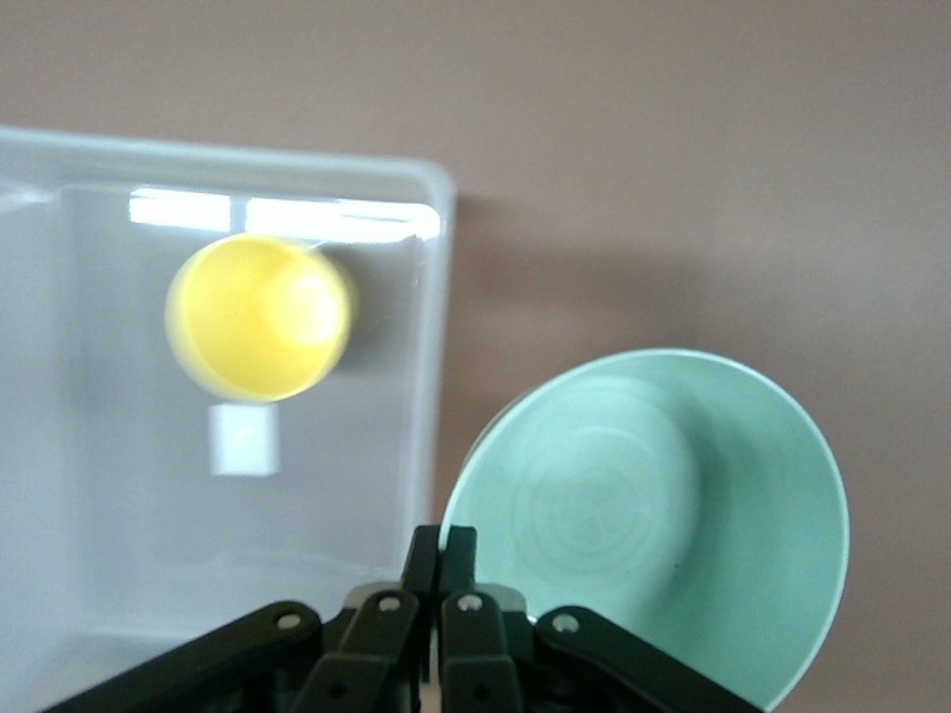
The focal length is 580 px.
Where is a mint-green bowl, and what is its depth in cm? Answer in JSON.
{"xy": [659, 490], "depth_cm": 21.7}
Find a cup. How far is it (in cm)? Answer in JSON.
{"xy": [259, 308], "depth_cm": 33.3}
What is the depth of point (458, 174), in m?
0.332
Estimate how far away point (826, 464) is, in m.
0.165
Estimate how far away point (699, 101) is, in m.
0.327
